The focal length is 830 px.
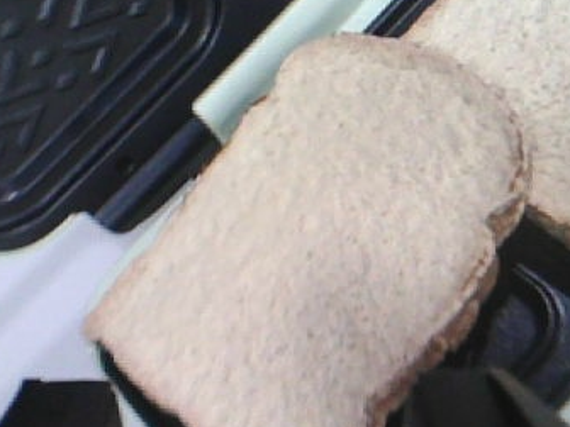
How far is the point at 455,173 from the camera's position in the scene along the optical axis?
0.237 meters

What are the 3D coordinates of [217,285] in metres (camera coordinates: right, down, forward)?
(-0.021, 0.023, 0.260)

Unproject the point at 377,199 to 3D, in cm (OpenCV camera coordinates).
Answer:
(2.7, -0.4, 24.6)

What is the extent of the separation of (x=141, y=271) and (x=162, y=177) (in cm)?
4.4

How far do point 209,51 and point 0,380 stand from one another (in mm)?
184

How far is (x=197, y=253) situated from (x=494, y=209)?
0.094 m

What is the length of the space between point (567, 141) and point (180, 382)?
0.441ft

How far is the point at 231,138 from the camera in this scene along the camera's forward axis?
0.280 metres

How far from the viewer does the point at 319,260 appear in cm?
24.8

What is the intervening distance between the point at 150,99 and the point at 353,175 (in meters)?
0.081

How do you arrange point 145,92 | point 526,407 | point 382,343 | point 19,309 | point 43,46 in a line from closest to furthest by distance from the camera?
point 526,407, point 382,343, point 43,46, point 145,92, point 19,309

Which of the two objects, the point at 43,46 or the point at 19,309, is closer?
the point at 43,46

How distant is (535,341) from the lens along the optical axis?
0.240 metres

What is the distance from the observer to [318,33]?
309 mm

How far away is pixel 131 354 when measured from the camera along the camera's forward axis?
265 millimetres

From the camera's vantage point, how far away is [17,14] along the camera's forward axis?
0.250 metres

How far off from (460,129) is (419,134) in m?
0.012

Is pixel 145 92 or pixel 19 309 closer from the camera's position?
pixel 145 92

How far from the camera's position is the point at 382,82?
0.848 ft

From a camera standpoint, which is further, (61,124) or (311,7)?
(311,7)

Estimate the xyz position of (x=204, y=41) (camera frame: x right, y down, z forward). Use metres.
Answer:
(-0.028, -0.060, 0.288)

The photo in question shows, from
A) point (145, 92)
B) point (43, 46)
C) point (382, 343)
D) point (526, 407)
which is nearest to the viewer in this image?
point (526, 407)

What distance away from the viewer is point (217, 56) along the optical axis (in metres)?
0.293
